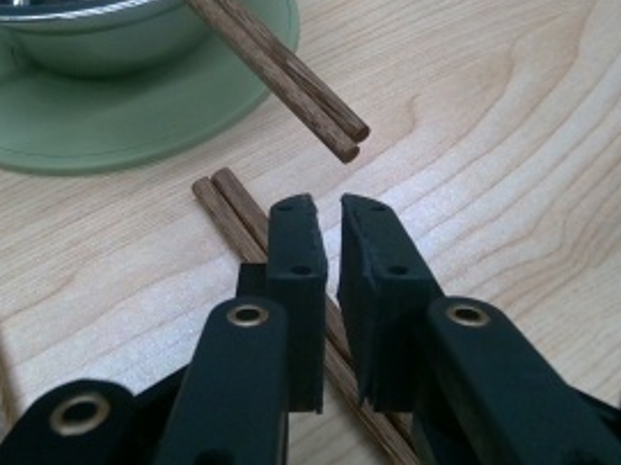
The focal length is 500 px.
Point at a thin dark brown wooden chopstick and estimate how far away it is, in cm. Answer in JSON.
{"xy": [303, 90], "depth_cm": 11.6}
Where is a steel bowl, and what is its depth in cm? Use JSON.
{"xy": [113, 33], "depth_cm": 16.0}
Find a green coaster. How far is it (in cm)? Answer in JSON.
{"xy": [33, 120], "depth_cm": 18.3}
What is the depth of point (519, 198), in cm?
16.0
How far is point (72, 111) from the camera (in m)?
0.184
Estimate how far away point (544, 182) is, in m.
0.163
